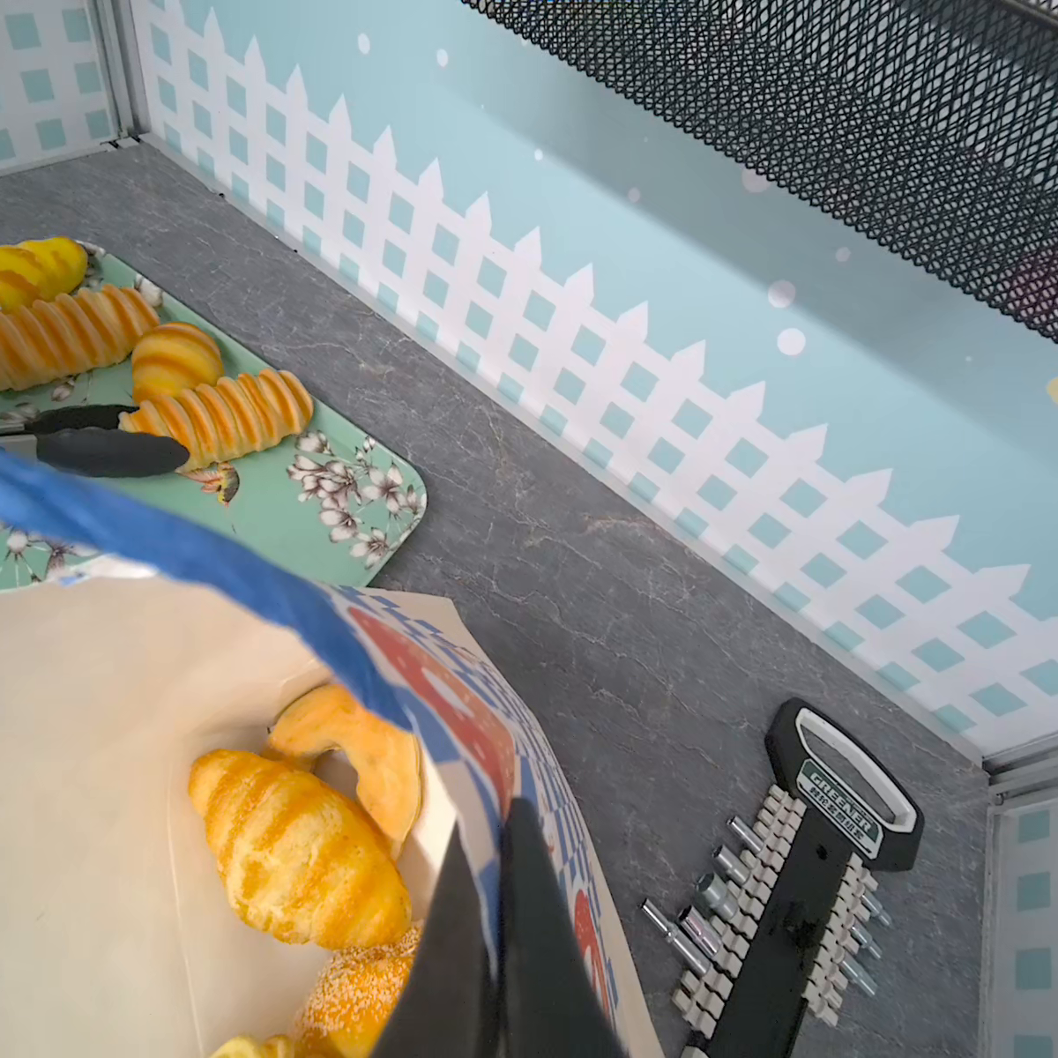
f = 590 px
If you traced a finger across the picture starting from its right side, would it hit the yellow bun seen at (310, 872) after the croissant-like roll seen at (22, 346)?
no
If this image were projected onto a see-through screen, is the yellow bun seen at (310, 872) on the left or right for viewers on the projector's side?
left
Suppose a sound pulse were emitted from the camera. Which would it hit sooner, the croissant-like roll seen at (22, 346) or the yellow bun seen at (310, 872)?
the yellow bun
